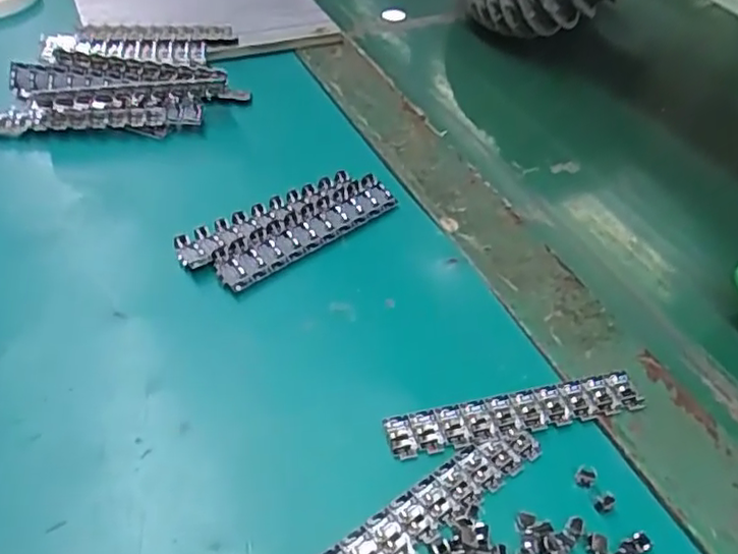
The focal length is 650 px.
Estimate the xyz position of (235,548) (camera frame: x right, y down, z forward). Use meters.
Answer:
(-0.045, 0.092, 0.219)

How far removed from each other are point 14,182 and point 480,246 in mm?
260

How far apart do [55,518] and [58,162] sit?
22.2 cm

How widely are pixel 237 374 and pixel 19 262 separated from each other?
13.9 cm

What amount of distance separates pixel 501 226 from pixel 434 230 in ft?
0.130

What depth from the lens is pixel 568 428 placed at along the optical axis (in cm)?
26.4

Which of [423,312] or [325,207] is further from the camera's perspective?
[325,207]

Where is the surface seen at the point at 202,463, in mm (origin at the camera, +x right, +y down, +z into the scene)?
(-63, 70, 244)

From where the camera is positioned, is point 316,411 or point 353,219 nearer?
point 316,411

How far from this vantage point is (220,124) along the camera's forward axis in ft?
1.366

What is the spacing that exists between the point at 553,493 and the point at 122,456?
0.527ft

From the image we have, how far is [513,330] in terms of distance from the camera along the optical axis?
0.990 feet

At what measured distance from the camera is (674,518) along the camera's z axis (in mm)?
239

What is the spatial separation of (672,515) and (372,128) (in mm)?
281

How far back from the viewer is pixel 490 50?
54.6cm

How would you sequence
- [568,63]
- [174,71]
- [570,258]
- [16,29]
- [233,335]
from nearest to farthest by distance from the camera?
[233,335], [570,258], [174,71], [16,29], [568,63]

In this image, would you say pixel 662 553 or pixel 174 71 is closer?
pixel 662 553

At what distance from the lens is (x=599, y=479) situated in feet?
0.804

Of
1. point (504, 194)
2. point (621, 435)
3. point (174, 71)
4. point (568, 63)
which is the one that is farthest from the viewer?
point (568, 63)

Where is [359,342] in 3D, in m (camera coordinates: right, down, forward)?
(-0.004, 0.030, 0.294)

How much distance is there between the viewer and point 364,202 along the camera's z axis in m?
0.353

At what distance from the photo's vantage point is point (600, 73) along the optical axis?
579mm

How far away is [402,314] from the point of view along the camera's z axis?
1.010 feet
